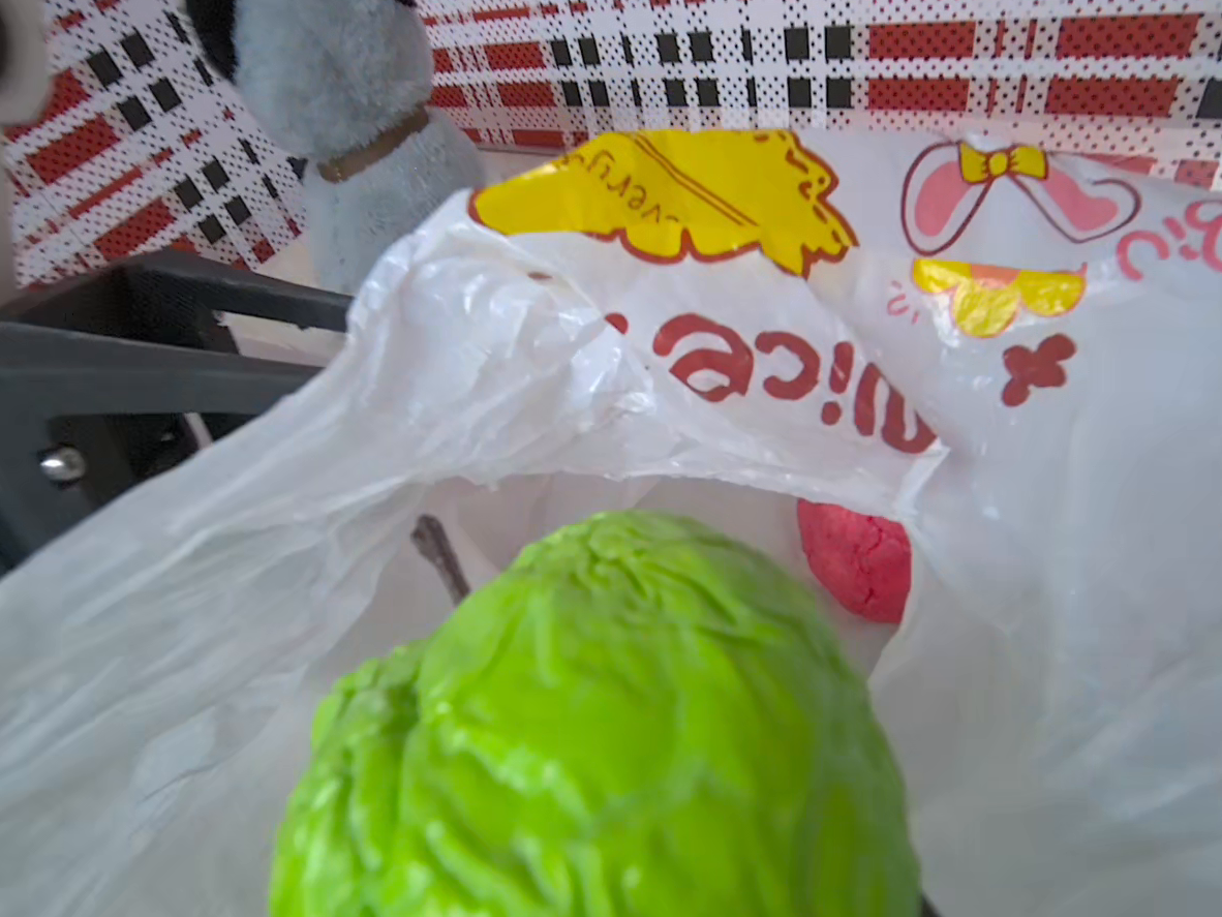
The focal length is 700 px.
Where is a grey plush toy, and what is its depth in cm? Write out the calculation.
Pixel: (312, 32)
Endpoints: (268, 133), (429, 50)
Size in the image = √((429 − 268)² + (133 − 50)²) = 181 px
Actual size ≈ 10.5 cm
Depth = focal length × actual size ÷ size in the image = 700 × 10.5 ÷ 181 = 40.6 cm
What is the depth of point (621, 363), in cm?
12.9
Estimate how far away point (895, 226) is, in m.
0.136
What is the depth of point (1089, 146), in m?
0.448
